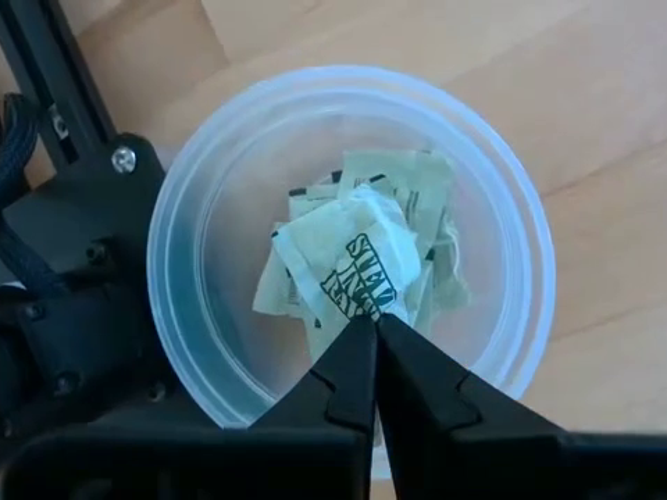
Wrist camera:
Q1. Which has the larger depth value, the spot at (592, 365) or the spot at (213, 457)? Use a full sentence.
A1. Between the spot at (592, 365) and the spot at (213, 457), the object deeper in the scene is the spot at (592, 365).

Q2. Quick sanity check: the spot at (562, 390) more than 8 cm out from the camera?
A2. yep

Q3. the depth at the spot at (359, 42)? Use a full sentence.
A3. The spot at (359, 42) lies at roughly 16.0 cm from the camera.

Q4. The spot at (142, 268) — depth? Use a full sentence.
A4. The distance from the camera to the spot at (142, 268) is 15.3 cm.

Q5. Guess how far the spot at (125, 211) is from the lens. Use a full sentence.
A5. The spot at (125, 211) lies at roughly 15.3 cm from the camera.

